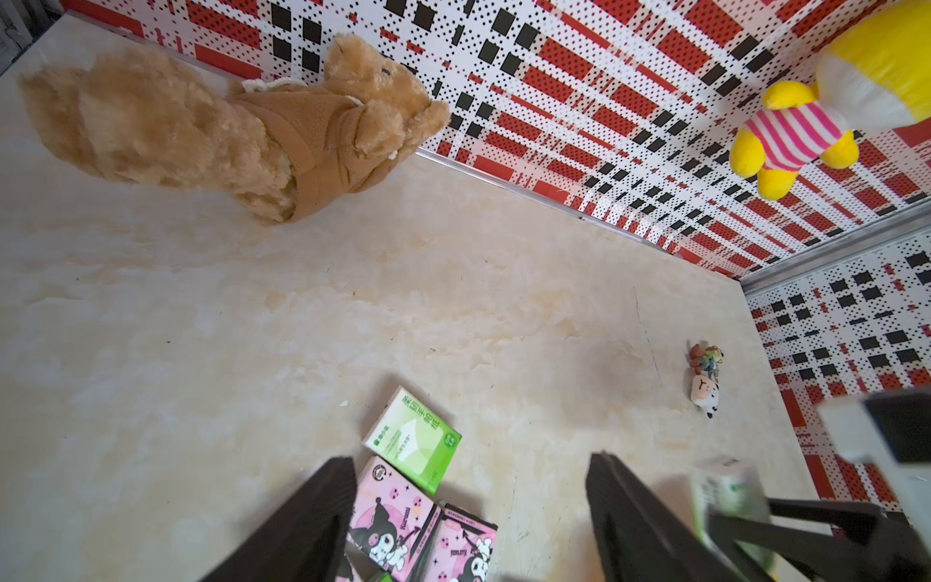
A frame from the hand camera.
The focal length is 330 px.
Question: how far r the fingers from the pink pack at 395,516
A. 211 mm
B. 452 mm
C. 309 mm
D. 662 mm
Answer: A. 211 mm

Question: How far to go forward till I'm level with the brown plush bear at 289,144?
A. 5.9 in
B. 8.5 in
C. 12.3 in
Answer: B. 8.5 in

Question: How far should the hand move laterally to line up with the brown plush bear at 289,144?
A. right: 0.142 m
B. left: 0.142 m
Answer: B. left: 0.142 m

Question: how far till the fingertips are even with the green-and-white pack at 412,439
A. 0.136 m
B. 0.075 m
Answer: A. 0.136 m

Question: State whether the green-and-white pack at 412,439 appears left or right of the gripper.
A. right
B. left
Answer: B. left

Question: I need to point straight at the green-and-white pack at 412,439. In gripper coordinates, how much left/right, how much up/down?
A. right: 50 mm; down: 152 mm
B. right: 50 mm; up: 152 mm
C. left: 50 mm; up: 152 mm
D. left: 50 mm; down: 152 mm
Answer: D. left: 50 mm; down: 152 mm

